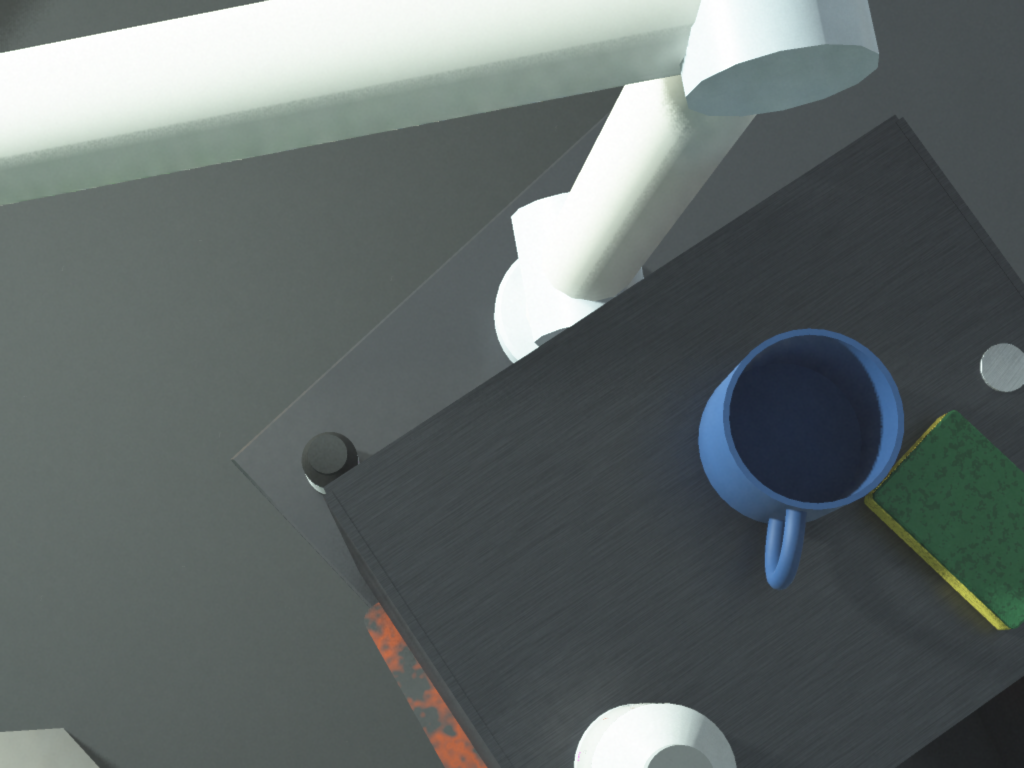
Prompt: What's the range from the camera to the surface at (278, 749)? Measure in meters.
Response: 2.0 m

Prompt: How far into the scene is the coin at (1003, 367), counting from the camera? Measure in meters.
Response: 1.0 m

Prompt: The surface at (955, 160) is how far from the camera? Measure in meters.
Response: 1.6 m

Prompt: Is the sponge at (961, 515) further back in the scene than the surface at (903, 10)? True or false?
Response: false

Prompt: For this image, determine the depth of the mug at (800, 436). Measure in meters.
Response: 0.9 m

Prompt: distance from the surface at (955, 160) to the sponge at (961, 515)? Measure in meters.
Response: 0.7 m

